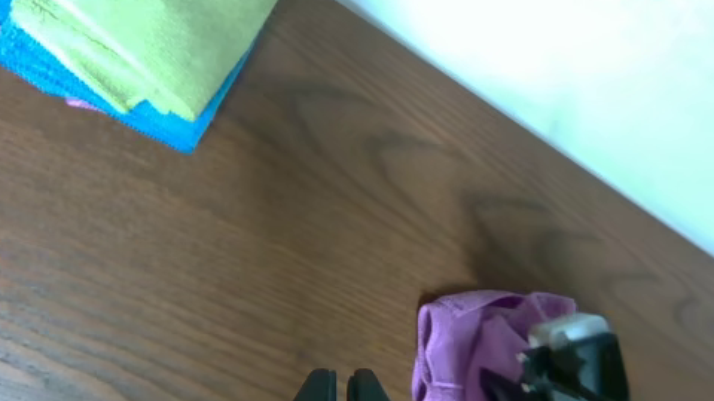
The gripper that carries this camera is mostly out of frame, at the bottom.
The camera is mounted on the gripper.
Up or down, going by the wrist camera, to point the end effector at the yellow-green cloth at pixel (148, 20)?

up

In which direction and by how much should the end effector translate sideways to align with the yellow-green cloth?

10cm to the left

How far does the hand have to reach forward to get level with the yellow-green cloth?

20cm

